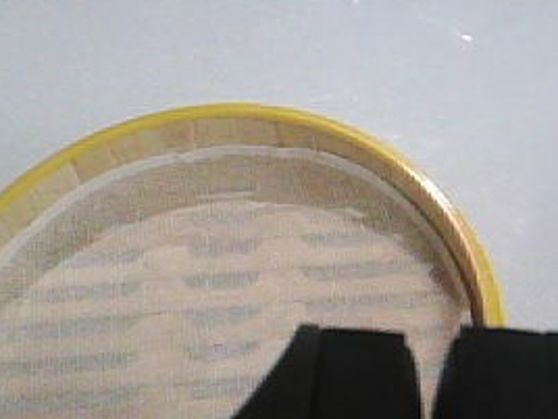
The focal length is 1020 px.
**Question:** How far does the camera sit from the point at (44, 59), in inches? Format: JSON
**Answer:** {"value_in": 21.9}

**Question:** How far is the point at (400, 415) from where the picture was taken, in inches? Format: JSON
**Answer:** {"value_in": 3.8}

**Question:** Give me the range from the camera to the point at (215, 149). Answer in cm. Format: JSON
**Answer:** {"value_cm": 46.1}

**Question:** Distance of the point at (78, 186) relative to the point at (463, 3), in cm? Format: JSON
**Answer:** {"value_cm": 22.5}

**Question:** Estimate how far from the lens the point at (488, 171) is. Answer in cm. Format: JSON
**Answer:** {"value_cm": 48.4}

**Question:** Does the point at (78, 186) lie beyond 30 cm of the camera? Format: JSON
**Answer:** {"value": true}

